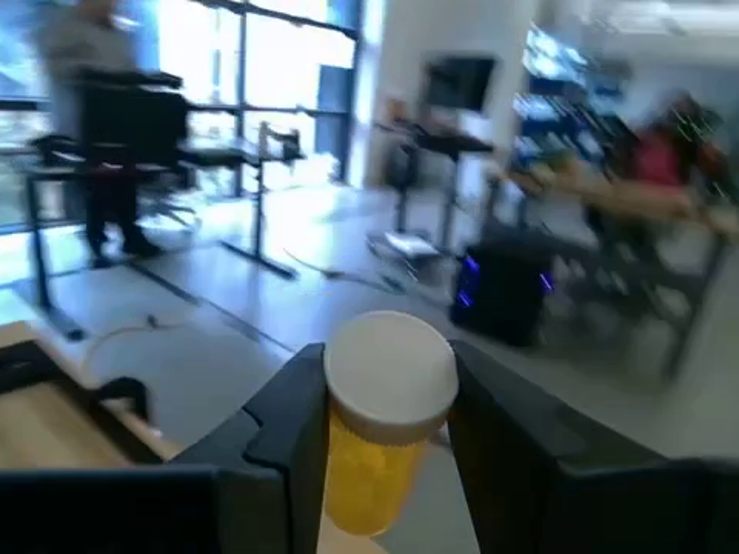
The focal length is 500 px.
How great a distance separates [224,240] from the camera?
3.659 metres

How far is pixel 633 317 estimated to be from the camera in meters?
2.979

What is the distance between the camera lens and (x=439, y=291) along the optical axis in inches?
129.28

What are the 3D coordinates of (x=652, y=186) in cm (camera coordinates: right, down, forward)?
(149.7, -47.9, 272.1)

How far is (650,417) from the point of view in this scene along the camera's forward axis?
7.363 feet

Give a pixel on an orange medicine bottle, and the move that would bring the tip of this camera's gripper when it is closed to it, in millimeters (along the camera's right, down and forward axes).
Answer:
(382, 439), offset (-2, 12, -16)

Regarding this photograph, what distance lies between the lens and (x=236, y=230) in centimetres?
386.3

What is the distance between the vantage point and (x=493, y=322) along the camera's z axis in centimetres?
278.1

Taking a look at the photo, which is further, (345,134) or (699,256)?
(345,134)

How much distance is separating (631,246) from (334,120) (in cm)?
284.0

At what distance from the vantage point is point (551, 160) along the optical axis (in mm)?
2889

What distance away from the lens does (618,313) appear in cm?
299.6

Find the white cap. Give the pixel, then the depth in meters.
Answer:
(390, 370), 0.095 meters

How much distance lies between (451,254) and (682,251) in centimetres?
143.8

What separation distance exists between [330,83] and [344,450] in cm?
466.9

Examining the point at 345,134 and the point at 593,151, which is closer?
the point at 593,151

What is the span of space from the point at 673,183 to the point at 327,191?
9.388 feet

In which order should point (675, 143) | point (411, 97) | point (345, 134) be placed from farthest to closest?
point (345, 134), point (411, 97), point (675, 143)

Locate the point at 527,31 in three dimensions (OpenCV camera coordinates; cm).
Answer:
(114.8, -179.7, 369.6)
